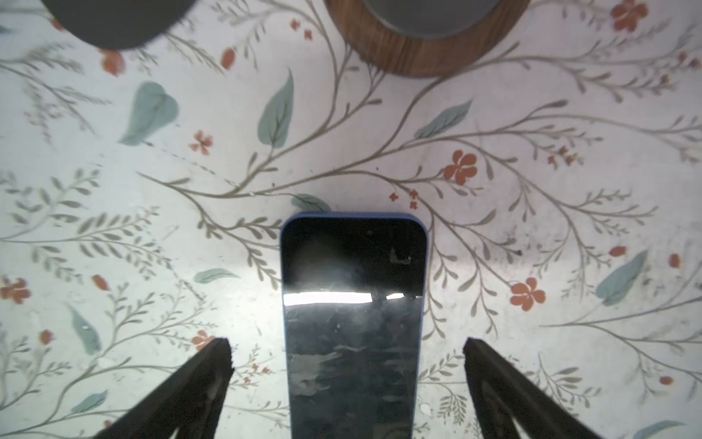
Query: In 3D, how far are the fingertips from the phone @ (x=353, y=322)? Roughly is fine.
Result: 3 centimetres.
